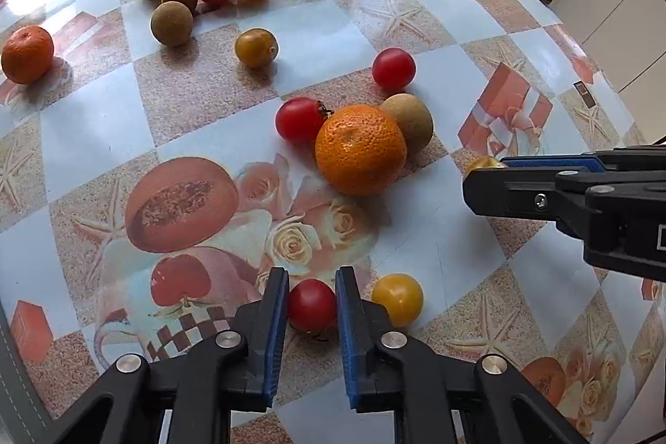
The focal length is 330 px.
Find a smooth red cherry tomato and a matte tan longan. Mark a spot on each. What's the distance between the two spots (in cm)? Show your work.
Smooth red cherry tomato: at (310, 304), depth ~ 11.3 cm
Matte tan longan: at (407, 120), depth ~ 13.8 cm
Gap across the image ~ 8.4 cm
Depth gap = 13.8 - 11.3 = 2.5 cm
Distance = sqrt(gap across the image**2 + depth gap**2) = sqrt(8.4**2 + 2.5**2) = 8.8 cm
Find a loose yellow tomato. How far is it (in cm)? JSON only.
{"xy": [398, 298], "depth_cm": 11.7}
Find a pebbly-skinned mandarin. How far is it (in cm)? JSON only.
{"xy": [360, 149], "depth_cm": 12.1}
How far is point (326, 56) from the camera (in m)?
0.172
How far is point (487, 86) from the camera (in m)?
0.182
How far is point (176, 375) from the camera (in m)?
0.068
